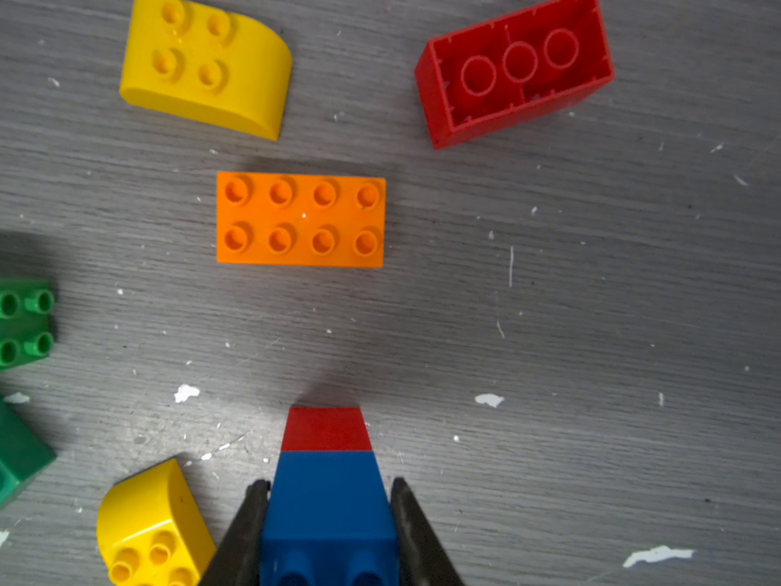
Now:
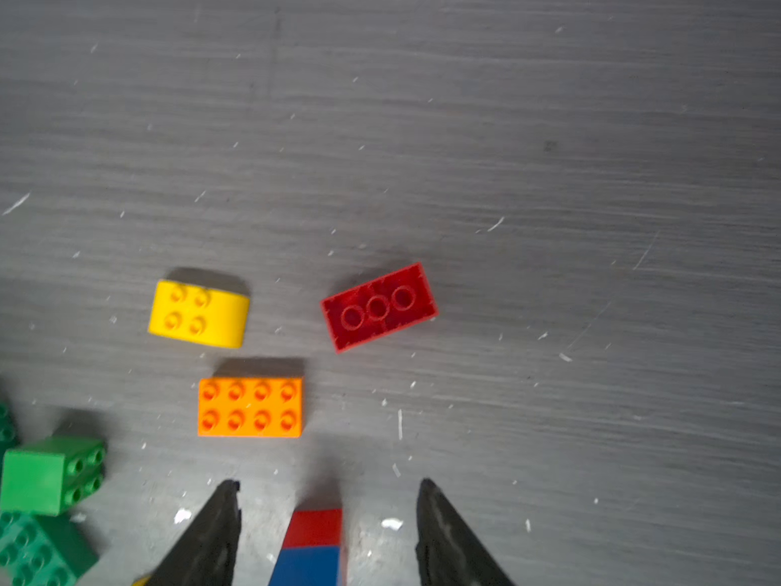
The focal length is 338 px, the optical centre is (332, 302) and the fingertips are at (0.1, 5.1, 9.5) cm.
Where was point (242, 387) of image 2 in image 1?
[292, 186]
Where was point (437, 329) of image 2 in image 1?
[576, 130]
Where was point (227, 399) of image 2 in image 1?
[267, 205]
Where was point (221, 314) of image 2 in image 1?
[253, 63]
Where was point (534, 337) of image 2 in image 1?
[706, 149]
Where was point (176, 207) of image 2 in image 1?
out of view
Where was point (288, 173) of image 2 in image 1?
out of view
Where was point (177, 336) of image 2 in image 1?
[175, 100]
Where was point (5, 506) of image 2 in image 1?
out of view
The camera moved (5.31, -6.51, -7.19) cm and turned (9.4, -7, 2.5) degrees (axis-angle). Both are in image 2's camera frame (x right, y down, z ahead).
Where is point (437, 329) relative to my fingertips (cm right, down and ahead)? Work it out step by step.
Same point in image 1: (576, 130)
Lens distortion: small
Without the rotation = (576, 130) rotated by (-9.4, 7, -2.5) degrees = (617, 171)
Shift in x = 617 − 437 = 180 px
Pixels from centre = 617 − 332 = 285 px
Depth = (focal length × move right − pixels from centre × move ahead) ÷ shift = (338 × 5.31 − 285 × (-7.19)) ÷ 180 = (1794.78 − (-2049.15)) ÷ 180 = 3843.93 ÷ 180 = 21.4 cm
Right of the camera = (x − centre x) × depth ÷ focal length = (437 − 332) × 21.4 ÷ 338 = 6.6 cm
Down from the camera = (y − centre y) × depth ÷ focal length = (329 − 302) × 21.4 ÷ 338 = 1.7 cm
Offset = (right, down, depth) − fingertips = (6.6, 1.7, 21.4) − (0.1, 5.1, 9.5) = (6.5, -3.4, 11.9) cm
Would the fingertips close on that exact spot? no
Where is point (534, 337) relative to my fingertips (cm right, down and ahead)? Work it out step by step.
Same point in image 1: (706, 149)
Lens distortion: small
Without the rotation = (706, 149) rotated by (-9.4, 7, -2.5) degrees = (774, 176)
Shift in x = 774 − 534 = 240 px
Pixels from centre = 774 − 332 = 442 px
Depth = (focal length × move right − pixels from centre × move ahead) ÷ shift = (338 × 5.31 − 442 × (-7.19)) ÷ 240 = (1794.78 − (-3177.98)) ÷ 240 = 4972.76 ÷ 240 = 20.7 cm
Right of the camera = (x − centre x) × depth ÷ focal length = (534 − 332) × 20.7 ÷ 338 = 12.4 cm
Down from the camera = (y − centre y) × depth ÷ focal length = (337 − 302) × 20.7 ÷ 338 = 2.1 cm
Offset = (right, down, depth) − fingertips = (12.4, 2.1, 20.7) − (0.1, 5.1, 9.5) = (12.3, -3.0, 11.2) cm
Would the fingertips close on that exact spot? no
